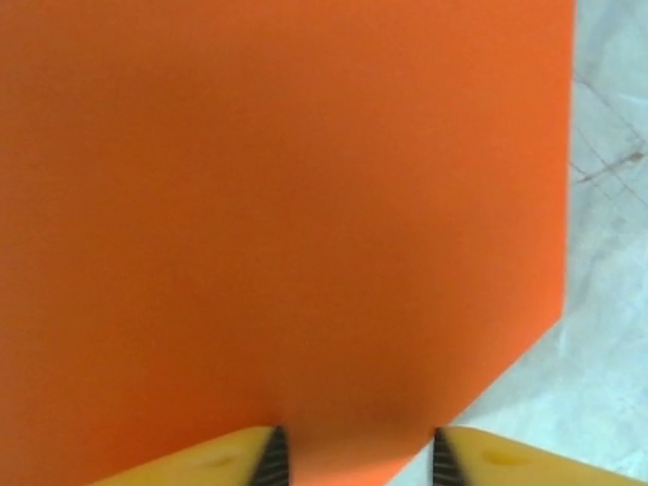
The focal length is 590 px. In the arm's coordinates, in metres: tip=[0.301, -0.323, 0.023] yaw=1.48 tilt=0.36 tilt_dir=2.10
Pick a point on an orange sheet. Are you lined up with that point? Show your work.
Orange sheet: pixel (226, 145)
Going straight down, the gripper lands at: (350, 444)
Error right in the image ≈ -0.017 m
Error up in the image ≈ 0.050 m
Image right, in the arm's axes = (cos(yaw), sin(yaw)) = (cos(1.48), sin(1.48)) = (0.091, 0.996)
Image up, in the arm's axes = (-sin(yaw), cos(yaw)) = (-0.996, 0.091)
Move = error right · image right + error up · image up = -0.017 · (0.091, 0.996) + 0.050 · (-0.996, 0.091) = (-0.051, -0.012) m
New position = tip + move = (0.301, -0.323) + (-0.051, -0.012) = (0.250, -0.335) m
Distance to move = √((-0.051)² + (-0.012)²) = 0.052 m
Lined up (within 0.02 m)? 0.052 ≥ 0.02, so no
